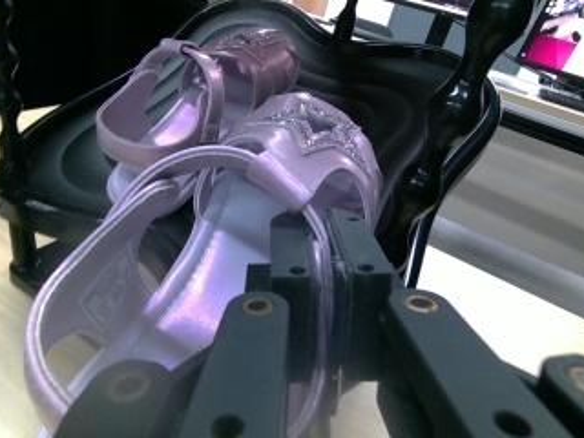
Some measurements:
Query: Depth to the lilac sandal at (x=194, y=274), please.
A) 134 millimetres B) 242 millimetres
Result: A)
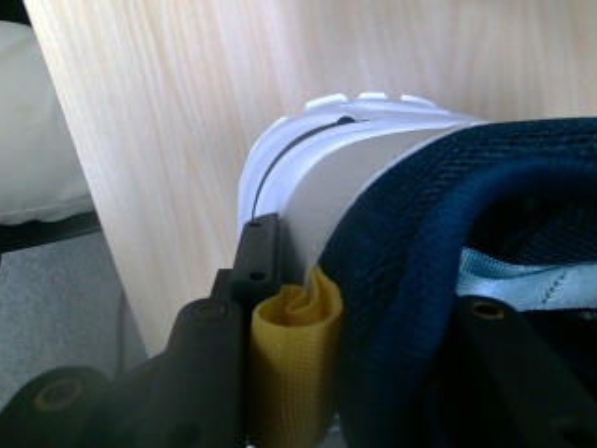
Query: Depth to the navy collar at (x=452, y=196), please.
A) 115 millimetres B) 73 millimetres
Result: B)
